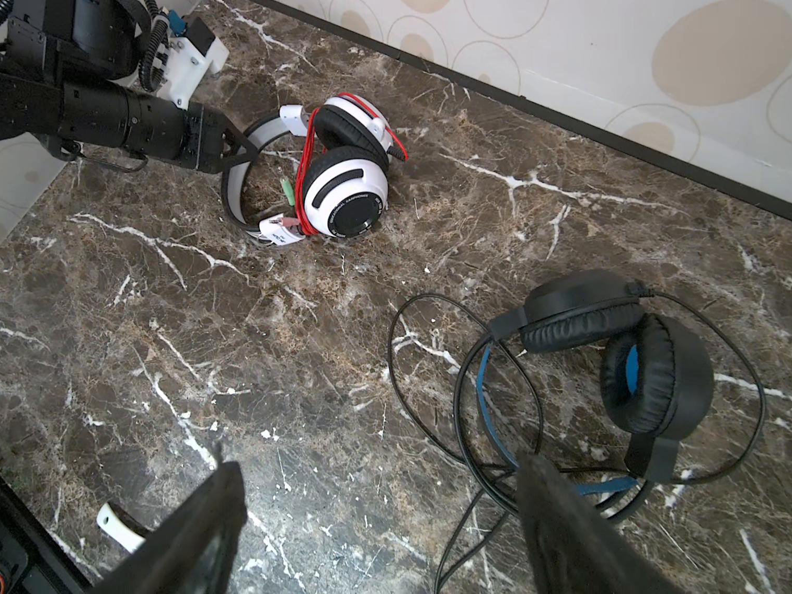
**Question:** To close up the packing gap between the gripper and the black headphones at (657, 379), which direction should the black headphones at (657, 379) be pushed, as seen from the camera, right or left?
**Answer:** left

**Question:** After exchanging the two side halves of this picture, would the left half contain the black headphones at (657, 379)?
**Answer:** yes

